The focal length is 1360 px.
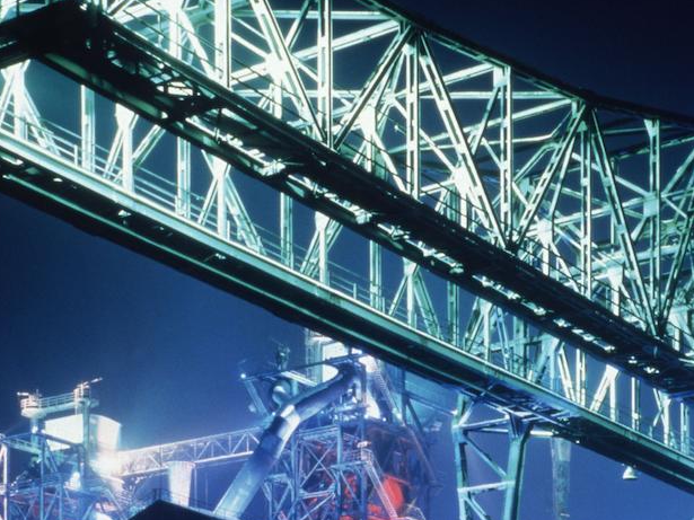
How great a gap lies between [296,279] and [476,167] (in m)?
4.32

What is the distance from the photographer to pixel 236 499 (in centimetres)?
6282

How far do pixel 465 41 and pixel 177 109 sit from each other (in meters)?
8.22

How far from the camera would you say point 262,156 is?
24027 millimetres

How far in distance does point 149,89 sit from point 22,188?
121 inches

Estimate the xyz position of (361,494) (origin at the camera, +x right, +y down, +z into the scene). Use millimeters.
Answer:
(672, 10561, 61606)

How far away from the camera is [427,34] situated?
26.9m

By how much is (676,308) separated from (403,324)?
1155 centimetres

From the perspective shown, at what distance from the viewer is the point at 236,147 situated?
930 inches

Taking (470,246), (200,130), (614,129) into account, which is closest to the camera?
(200,130)

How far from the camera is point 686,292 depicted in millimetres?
38073

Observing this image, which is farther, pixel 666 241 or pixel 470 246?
pixel 666 241

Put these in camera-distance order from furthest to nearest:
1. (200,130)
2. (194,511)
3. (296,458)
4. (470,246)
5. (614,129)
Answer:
(296,458), (194,511), (614,129), (470,246), (200,130)

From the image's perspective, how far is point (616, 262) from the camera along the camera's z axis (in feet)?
124

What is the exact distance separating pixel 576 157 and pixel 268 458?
34318 mm

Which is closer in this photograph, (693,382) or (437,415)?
(693,382)

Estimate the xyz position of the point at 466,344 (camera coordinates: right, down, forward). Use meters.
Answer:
(3.11, 2.20, 35.32)

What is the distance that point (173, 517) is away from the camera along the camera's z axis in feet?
163

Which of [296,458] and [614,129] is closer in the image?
[614,129]

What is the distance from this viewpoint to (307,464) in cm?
6533

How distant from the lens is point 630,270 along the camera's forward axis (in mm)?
32334

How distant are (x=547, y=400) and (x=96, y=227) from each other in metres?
16.4

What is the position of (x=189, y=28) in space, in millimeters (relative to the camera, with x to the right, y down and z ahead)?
(-2658, -3899, 23045)
